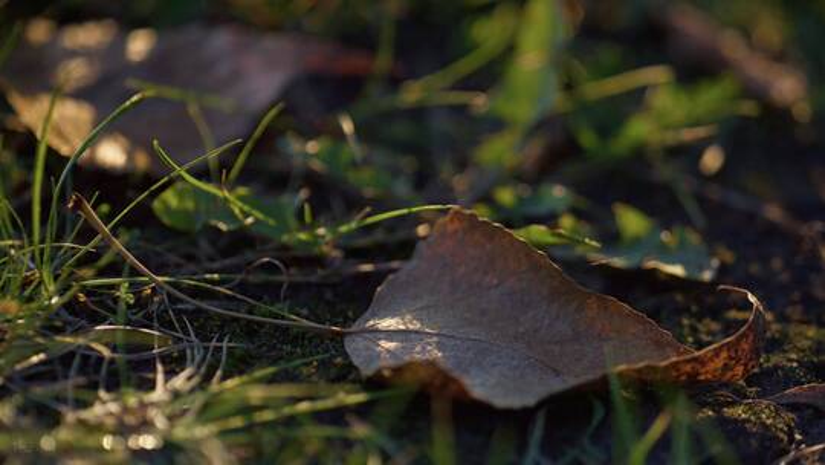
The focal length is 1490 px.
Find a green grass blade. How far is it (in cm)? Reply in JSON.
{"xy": [252, 143], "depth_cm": 27.9}
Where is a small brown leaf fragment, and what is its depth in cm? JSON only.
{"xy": [520, 323], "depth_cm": 25.6}
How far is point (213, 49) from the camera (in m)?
0.374
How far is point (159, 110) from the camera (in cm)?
34.7
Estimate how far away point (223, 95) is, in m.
0.356
